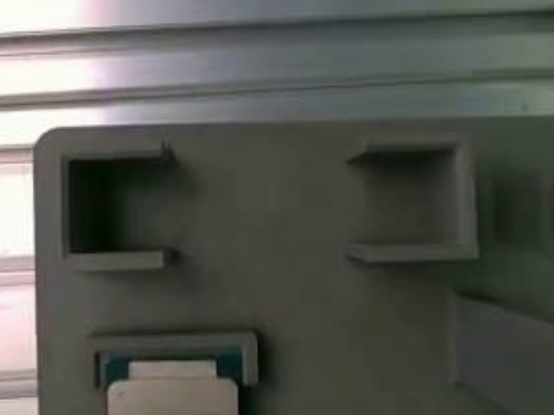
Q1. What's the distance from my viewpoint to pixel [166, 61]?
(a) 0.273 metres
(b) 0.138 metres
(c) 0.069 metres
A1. (a)

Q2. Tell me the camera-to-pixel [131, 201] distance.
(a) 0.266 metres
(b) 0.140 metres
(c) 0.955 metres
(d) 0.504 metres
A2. (a)

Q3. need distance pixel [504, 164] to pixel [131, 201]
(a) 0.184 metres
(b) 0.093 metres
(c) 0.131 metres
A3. (c)

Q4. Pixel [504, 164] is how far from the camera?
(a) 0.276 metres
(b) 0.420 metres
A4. (a)

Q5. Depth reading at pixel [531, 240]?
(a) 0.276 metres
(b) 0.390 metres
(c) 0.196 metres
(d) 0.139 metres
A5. (a)

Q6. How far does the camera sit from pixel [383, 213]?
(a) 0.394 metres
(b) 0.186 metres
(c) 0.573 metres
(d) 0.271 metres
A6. (d)

